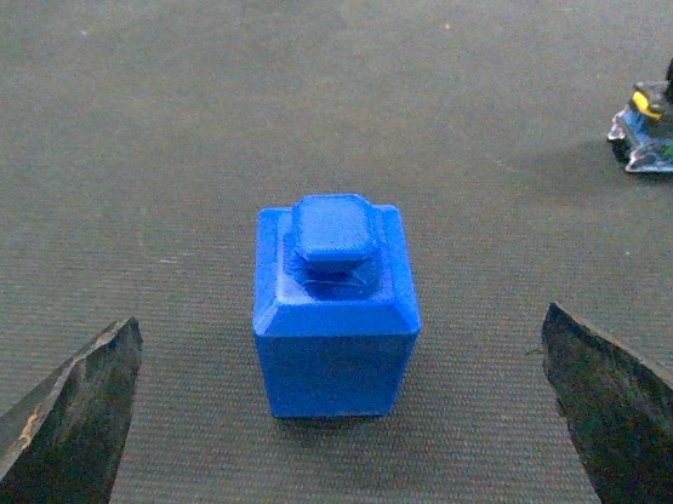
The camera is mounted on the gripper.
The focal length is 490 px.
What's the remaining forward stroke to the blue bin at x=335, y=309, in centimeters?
Approximately 2.6 centimeters.
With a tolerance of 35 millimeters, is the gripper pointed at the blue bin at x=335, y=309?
yes
